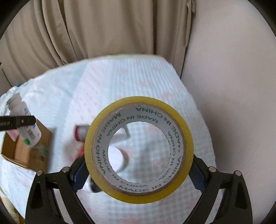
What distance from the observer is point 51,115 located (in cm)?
35.8

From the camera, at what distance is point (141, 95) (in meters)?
0.390

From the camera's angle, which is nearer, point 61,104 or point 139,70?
point 61,104

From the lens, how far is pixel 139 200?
0.222ft

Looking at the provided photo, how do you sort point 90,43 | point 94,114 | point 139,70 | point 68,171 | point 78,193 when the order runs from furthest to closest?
point 90,43, point 139,70, point 94,114, point 78,193, point 68,171

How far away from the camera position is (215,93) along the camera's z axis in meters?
0.452

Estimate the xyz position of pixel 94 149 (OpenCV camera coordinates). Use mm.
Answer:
(-36, 28, 82)

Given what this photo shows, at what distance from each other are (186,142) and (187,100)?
1.168ft

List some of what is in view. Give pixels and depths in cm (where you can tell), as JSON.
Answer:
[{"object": "yellow tape roll", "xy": [138, 148], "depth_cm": 29.0}, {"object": "plain wall", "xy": [232, 86]}]

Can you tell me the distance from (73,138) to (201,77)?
742 millimetres

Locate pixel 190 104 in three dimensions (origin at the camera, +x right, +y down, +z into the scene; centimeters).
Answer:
(21.0, -4.4, 37.9)

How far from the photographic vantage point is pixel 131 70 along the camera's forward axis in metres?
0.475

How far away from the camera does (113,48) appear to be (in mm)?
637

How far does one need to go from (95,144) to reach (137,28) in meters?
0.749

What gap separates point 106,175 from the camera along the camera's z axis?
0.077 metres

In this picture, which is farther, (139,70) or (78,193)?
(139,70)

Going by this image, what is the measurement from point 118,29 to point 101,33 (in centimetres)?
11.3

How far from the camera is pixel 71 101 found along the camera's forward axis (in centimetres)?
39.2
